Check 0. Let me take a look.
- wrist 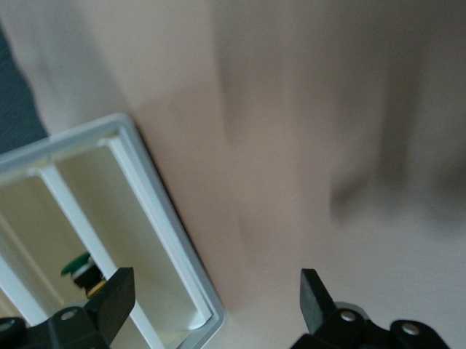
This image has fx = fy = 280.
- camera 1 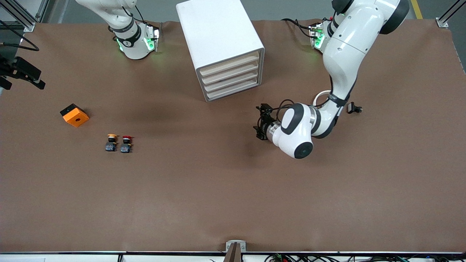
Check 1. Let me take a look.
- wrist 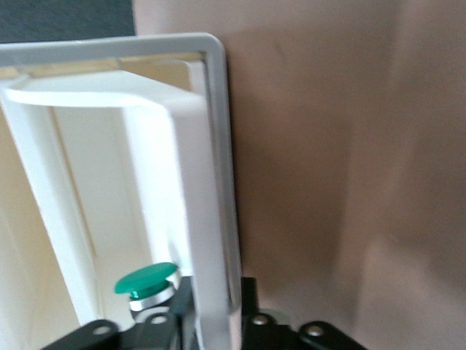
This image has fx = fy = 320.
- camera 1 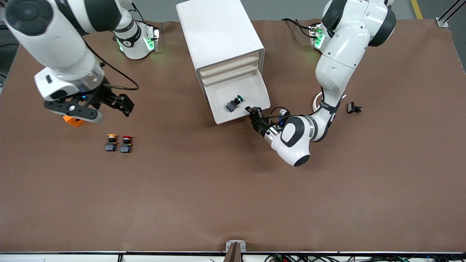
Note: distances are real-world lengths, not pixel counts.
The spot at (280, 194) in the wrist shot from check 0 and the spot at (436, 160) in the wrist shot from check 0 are 9.4 cm apart.
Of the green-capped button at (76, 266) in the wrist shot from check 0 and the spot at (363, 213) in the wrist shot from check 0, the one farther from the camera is the green-capped button at (76, 266) in the wrist shot from check 0.
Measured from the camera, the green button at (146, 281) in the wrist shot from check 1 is 19.2 cm away.
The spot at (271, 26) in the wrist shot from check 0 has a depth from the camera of 14.0 cm.
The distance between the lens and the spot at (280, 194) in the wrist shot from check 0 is 19.1 cm.
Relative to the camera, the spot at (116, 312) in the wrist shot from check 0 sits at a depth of 12.8 cm.
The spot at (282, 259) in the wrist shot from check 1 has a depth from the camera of 24.6 cm.
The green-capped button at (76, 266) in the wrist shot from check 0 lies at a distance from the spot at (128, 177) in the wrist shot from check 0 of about 11.8 cm.
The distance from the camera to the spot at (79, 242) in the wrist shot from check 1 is 31.8 cm.
